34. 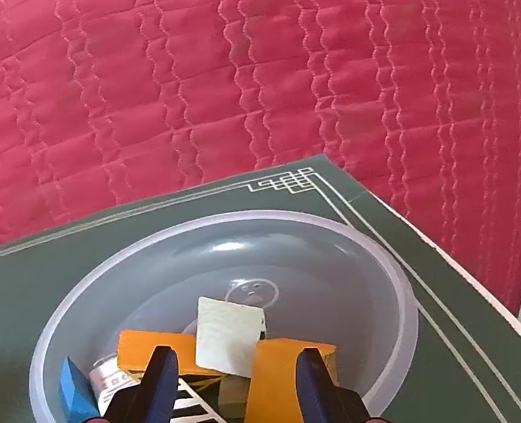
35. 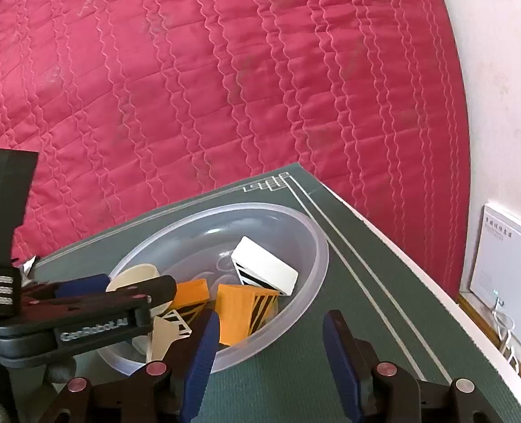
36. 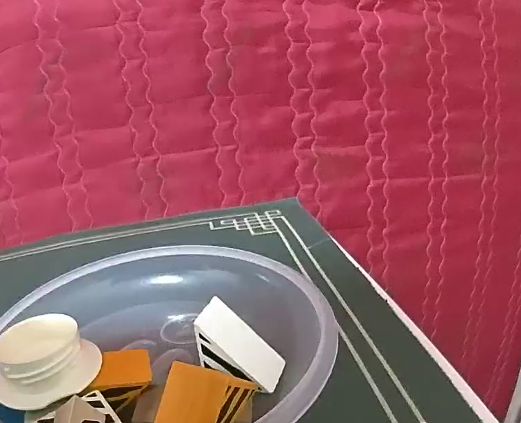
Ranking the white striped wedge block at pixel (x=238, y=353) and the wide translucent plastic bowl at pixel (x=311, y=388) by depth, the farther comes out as the white striped wedge block.
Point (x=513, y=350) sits 71.0cm from the camera.
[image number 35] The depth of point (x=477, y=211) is 62.0cm.
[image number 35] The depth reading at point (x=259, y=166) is 52.9cm.
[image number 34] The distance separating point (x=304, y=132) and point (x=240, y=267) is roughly 27.7cm.
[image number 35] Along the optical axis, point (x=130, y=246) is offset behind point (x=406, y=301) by 22.1cm.
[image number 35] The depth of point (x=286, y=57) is 45.8cm.
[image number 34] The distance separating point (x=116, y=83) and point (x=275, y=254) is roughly 31.4cm.
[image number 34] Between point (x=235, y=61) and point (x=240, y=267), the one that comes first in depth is point (x=240, y=267).
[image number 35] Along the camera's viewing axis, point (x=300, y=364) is 15.7cm out.
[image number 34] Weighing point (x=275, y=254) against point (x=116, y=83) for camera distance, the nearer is point (x=275, y=254).
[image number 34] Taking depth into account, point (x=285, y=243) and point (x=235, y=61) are 28.1cm apart.
